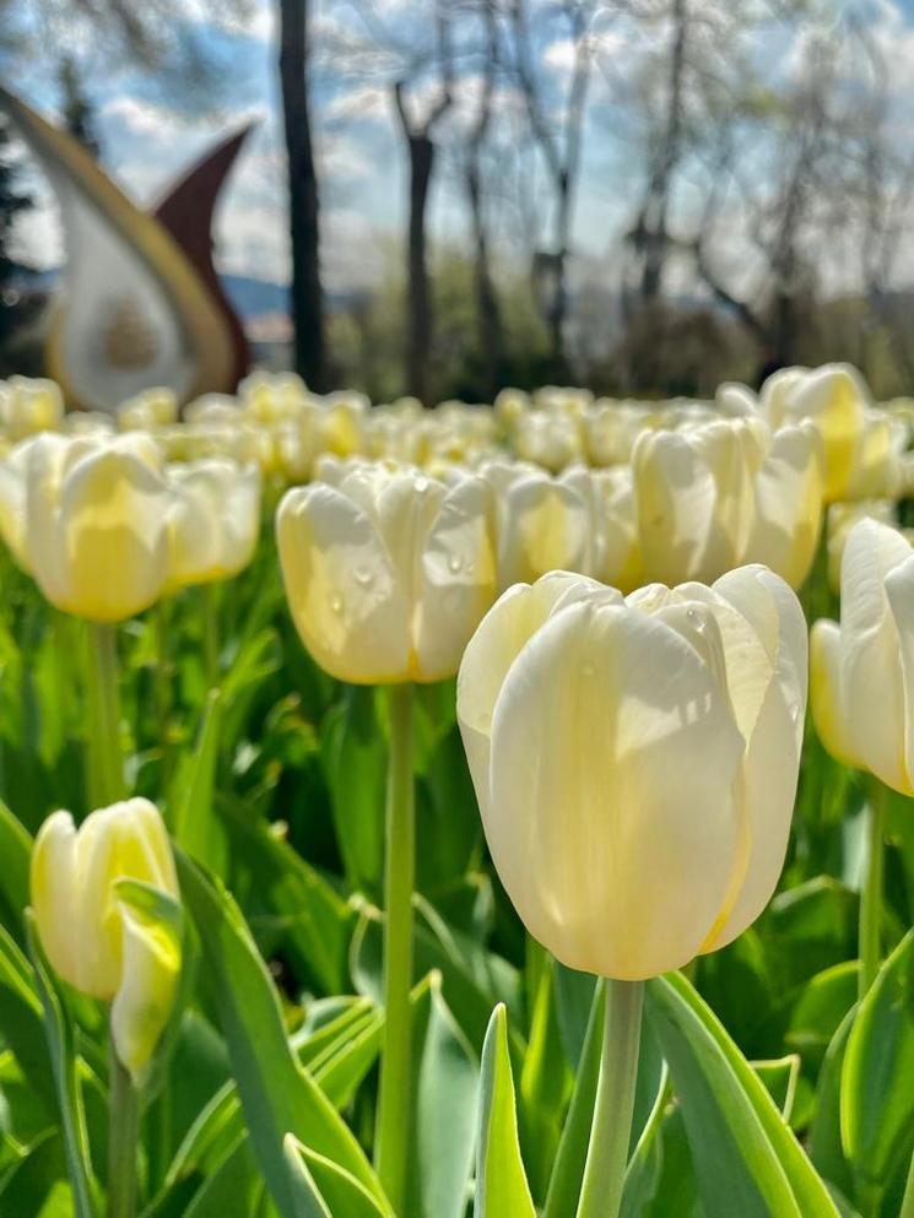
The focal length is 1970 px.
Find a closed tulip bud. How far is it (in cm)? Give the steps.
Location: (638, 762)
Opposite edges: (620, 975), (653, 585)
Span in pixels = sqrt((653 - 620)^2 + (975 - 585)^2) = 391 px
Real span: about 7.2 cm
Depth = focal length * real span / span in pixels = 1970 * 7.2 / 391 = 36.3 cm
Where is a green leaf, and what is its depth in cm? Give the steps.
Location: (65, 1078)
Opposite edges: (31, 914), (90, 1216)
Span in pixels = sqrt((90 - 31)^2 + (1216 - 914)^2) = 308 px
Real span: about 7.4 cm
Depth = focal length * real span / span in pixels = 1970 * 7.4 / 308 = 47.3 cm
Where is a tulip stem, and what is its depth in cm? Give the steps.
Location: (396, 954)
Opposite edges: (393, 1208), (407, 682)
Span in pixels = sqrt((407 - 393)^2 + (1208 - 682)^2) = 526 px
Real span: about 14.0 cm
Depth = focal length * real span / span in pixels = 1970 * 14.0 / 526 = 52.4 cm
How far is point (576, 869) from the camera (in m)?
0.37
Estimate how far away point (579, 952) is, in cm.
36.9
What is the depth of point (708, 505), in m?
0.59
